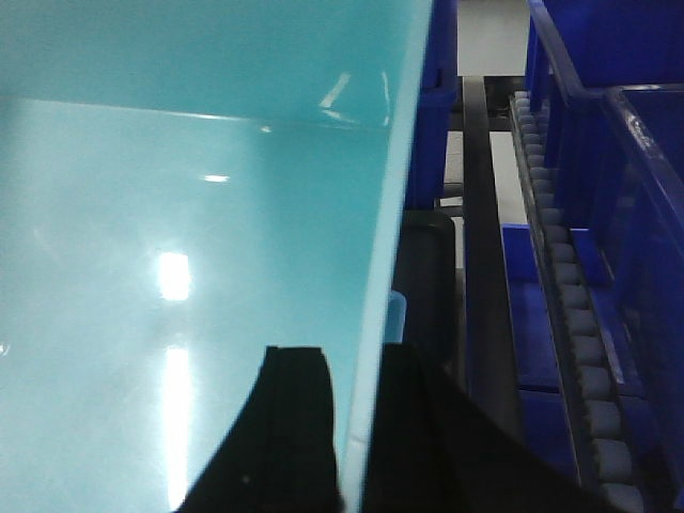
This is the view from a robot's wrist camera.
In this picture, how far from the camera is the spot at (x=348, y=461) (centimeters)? ~8 cm
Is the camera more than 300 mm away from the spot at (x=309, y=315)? no
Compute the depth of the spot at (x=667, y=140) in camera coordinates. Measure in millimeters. ~460 mm
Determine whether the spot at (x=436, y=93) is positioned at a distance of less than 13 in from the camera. no
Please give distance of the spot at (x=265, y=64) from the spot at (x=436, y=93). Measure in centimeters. ~33 cm
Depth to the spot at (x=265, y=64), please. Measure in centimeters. ~23 cm
